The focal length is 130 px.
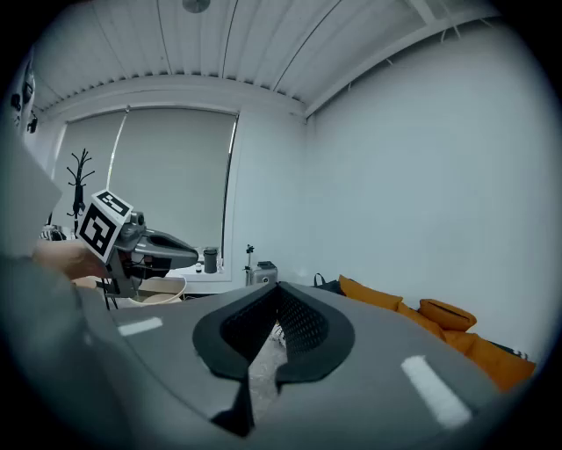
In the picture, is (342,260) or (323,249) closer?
(342,260)

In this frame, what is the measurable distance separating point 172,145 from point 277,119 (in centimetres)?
154.7

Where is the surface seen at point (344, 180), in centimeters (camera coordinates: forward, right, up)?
(133.3, 69.7, 44.4)

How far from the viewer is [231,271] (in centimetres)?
167.6

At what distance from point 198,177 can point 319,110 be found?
2076mm

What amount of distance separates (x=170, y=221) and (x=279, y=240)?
152.9cm

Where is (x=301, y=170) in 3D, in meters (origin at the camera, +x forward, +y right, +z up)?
(1.921, 0.316, 0.761)

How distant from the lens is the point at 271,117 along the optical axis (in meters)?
1.680

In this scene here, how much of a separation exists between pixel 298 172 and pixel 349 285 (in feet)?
5.235

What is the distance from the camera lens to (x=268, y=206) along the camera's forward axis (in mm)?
1787

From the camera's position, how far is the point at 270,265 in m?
1.662

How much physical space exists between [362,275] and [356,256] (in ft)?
0.626

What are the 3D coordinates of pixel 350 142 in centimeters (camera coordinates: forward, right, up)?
(123.3, 76.8, 86.0)

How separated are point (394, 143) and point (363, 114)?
0.537 meters

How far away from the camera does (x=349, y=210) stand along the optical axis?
4.171 ft

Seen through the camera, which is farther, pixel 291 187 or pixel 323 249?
pixel 291 187

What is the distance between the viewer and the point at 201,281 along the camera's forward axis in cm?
153.6

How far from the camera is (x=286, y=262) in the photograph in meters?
1.960

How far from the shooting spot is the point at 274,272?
1582 millimetres

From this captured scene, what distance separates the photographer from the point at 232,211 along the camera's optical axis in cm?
162.4

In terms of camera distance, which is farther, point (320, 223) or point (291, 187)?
point (291, 187)
